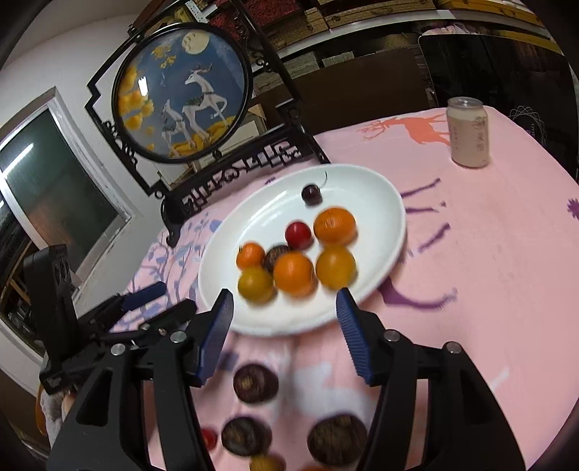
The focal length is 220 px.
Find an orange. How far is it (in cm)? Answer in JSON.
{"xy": [334, 224], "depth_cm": 21.7}
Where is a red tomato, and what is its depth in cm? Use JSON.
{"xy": [298, 234], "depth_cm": 24.2}
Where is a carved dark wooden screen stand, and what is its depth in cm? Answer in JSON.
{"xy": [286, 144], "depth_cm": 42.9}
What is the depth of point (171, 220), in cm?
47.1
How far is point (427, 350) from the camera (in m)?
0.07
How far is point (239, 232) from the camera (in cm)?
33.1
